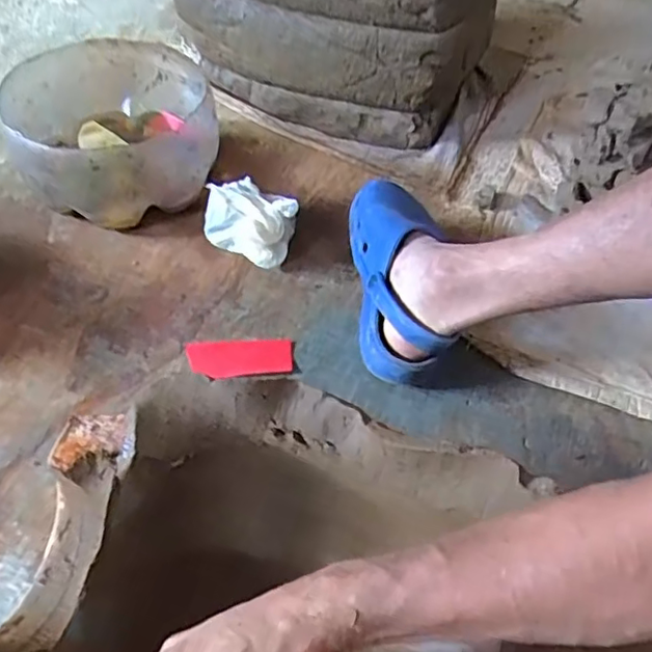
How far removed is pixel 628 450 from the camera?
0.612 meters

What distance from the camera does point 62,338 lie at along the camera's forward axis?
2.275 ft

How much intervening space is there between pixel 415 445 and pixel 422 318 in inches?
8.76

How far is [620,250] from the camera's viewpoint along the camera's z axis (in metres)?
0.498

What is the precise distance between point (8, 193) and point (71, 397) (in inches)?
13.82

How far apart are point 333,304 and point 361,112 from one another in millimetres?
331

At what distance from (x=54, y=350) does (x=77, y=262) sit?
0.140 m

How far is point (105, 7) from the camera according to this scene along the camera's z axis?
48.12 inches

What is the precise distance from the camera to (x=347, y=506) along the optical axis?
48.2 cm

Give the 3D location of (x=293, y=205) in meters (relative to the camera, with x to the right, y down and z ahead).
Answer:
(-0.037, -0.138, 0.734)

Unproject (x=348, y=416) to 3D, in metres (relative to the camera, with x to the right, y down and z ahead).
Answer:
(0.016, 0.064, 0.440)

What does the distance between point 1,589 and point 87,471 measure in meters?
0.188

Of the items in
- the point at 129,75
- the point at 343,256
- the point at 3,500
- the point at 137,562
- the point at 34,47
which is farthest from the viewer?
the point at 34,47

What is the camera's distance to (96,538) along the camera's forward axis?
17.01 inches

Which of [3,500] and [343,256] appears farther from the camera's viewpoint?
[343,256]

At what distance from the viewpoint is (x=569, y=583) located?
12.38 inches

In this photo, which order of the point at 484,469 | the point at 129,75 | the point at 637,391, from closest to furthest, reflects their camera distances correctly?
1. the point at 484,469
2. the point at 637,391
3. the point at 129,75

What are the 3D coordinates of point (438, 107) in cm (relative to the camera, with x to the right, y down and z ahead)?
(16.1, -30.9, 90.8)

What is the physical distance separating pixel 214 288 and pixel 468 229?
34.1cm

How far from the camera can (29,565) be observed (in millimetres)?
537

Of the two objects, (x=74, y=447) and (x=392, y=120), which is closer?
(x=74, y=447)

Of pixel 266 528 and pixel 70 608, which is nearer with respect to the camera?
pixel 70 608

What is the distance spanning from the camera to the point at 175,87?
0.888 meters
